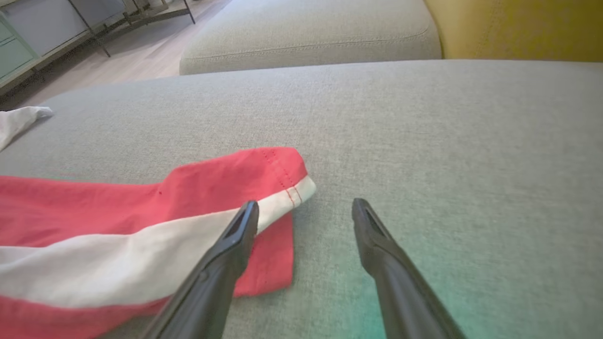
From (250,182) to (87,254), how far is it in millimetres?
86

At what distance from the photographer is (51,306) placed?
0.320 feet

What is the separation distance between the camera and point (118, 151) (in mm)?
220

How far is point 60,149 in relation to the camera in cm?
24.9

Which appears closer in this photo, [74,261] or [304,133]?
[74,261]

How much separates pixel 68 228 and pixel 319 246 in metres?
0.154

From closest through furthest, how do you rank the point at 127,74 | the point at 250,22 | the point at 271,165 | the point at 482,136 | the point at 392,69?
the point at 271,165
the point at 482,136
the point at 392,69
the point at 250,22
the point at 127,74

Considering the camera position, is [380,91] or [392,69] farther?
[392,69]

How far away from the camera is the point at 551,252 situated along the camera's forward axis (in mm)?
110

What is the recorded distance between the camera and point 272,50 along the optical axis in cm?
44.8

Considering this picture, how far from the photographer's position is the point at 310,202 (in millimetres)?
147

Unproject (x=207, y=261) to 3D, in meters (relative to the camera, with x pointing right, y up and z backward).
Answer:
(-0.030, -0.023, -0.073)

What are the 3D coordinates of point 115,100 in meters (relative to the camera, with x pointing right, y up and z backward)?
(-0.257, 0.121, -0.310)

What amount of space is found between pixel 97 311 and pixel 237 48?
19.67 inches

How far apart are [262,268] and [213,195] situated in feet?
0.157

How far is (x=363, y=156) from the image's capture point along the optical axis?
0.538 feet

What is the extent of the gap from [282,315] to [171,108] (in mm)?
253

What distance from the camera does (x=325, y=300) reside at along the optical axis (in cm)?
11.4

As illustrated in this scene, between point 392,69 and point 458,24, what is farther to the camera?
point 458,24

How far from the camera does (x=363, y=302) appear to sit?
11.1 centimetres

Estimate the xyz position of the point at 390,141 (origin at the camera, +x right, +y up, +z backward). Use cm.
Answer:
(6.5, 3.5, -17.0)

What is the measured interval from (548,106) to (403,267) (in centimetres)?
21.5

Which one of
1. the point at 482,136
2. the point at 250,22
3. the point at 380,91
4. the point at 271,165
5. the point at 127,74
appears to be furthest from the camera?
the point at 127,74
